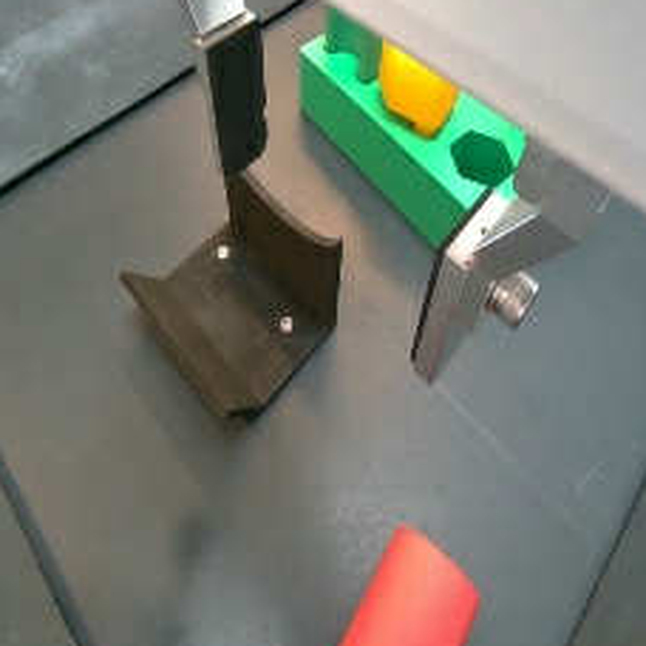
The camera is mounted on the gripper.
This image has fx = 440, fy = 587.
Along the viewing direction, how far away is pixel 451,474? I need it in millimeters. No need to be exact.

approx. 300 millimeters

Report the depth value at pixel 276,517. I need it in millimeters. No need to be exact.

approx. 283 millimeters

Tell me if pixel 579,633 is nearer to the camera than 400 millimeters. Yes or no?

yes

Using depth, how far is pixel 216,9 from pixel 94,528? I need it in millimeters. No need to be exact.

approx. 247 millimeters

What margin of depth does pixel 403,211 have over pixel 262,398? I need it in millimeters. No need to be exact.

approx. 85 millimeters

Give me the depth of pixel 94,528. I need it in millimeters. No need to be exact.

approx. 275 millimeters

Camera-to-pixel 216,9 range? I need it in millimeters. No need to be exact.

approx. 143 millimeters

